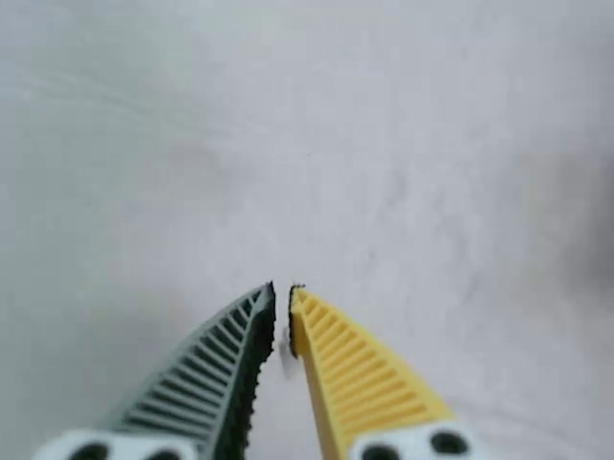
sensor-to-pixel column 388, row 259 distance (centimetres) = 20.1
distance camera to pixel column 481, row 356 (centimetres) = 19.7
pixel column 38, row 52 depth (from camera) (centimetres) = 21.7
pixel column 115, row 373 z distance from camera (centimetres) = 22.5
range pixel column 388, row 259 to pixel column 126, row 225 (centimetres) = 13.0
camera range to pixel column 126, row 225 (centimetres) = 21.8
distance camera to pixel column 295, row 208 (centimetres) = 20.6
